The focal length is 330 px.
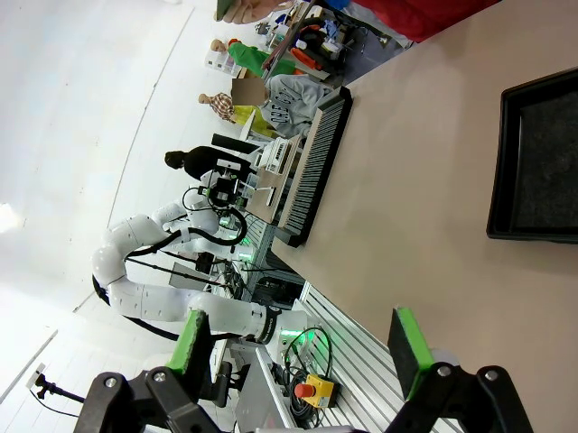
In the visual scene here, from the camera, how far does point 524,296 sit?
0.872 feet

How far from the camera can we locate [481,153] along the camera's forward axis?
379 millimetres

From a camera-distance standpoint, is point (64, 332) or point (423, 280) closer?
point (423, 280)

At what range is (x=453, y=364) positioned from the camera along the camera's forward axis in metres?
0.101

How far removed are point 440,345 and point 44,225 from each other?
577.4cm

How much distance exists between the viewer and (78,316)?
150.78 inches

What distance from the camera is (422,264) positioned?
0.440 metres

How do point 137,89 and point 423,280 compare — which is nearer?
point 423,280

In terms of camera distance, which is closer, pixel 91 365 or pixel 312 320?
pixel 312 320

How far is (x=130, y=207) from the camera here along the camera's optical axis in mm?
4781

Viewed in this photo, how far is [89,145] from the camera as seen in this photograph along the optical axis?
435.6 cm

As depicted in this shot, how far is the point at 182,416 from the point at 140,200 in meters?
5.308

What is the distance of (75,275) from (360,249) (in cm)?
556.4

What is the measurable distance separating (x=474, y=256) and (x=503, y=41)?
1.092 ft

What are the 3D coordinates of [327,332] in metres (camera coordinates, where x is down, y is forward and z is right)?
(0.321, 0.918, 0.110)

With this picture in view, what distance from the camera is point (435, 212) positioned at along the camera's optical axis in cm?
44.3

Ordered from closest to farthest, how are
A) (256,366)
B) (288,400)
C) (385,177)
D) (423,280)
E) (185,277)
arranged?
1. (423,280)
2. (385,177)
3. (288,400)
4. (256,366)
5. (185,277)

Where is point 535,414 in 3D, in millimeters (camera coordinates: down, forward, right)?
(177, 198, 227)

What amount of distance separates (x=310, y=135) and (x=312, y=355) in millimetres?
760

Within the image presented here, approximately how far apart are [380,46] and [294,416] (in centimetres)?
348.8

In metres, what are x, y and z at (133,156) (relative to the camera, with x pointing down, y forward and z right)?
(-1.064, 4.661, -2.480)

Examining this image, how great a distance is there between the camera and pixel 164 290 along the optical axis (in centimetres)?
92.9

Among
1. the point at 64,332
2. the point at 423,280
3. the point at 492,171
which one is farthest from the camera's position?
the point at 64,332
